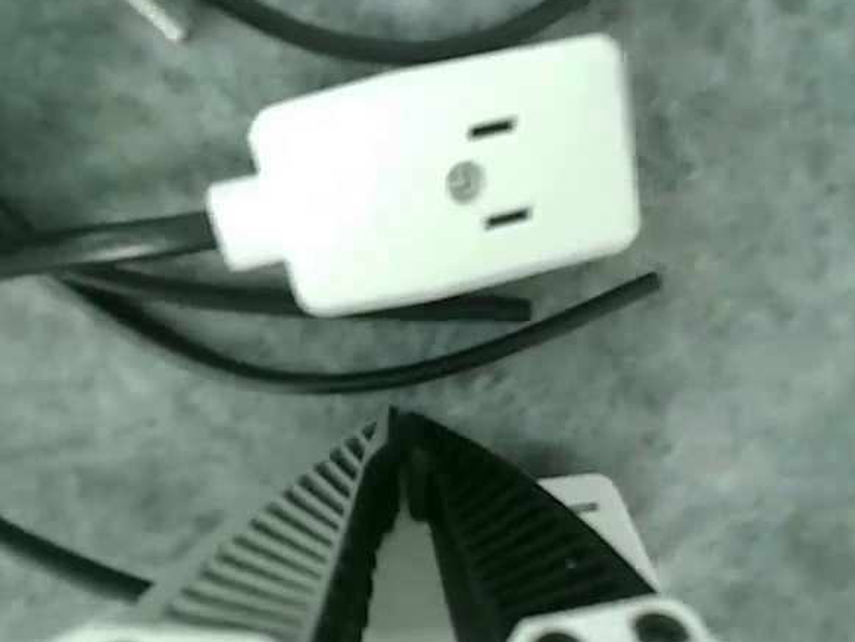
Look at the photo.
How wide is the white outlet socket near (x=442, y=174), so I know how far to open the claw? [millimetres]
=> 29 mm
